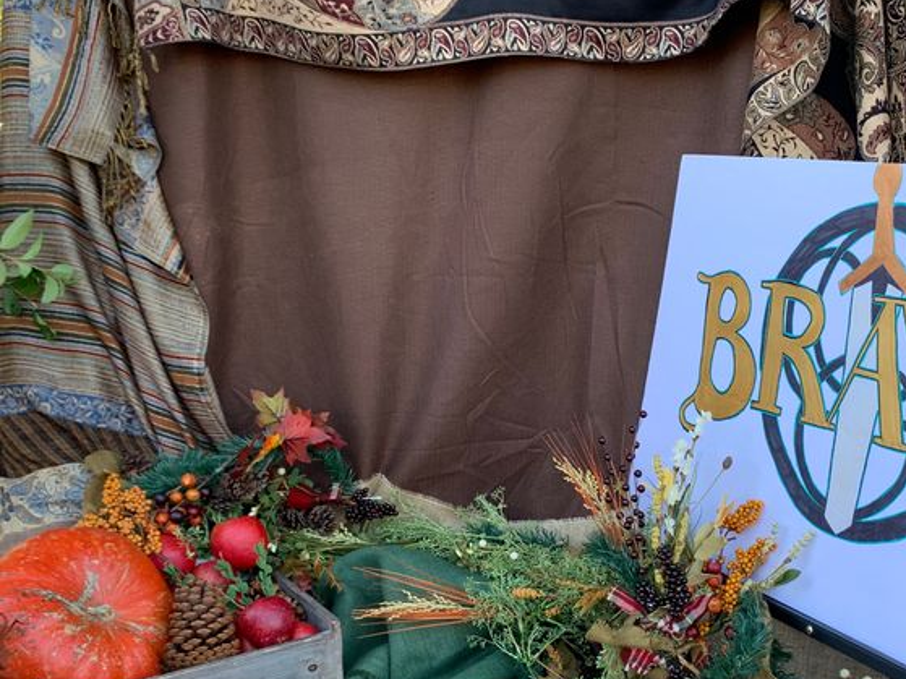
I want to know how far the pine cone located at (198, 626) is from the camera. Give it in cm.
about 139.0 cm
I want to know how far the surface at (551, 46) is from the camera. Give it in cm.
about 166.7 cm
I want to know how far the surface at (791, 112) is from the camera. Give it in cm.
about 157.5 cm
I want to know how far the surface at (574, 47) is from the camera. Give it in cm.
about 167.1 cm
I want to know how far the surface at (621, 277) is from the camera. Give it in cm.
about 179.4 cm
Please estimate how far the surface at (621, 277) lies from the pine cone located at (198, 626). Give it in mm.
about 696 mm
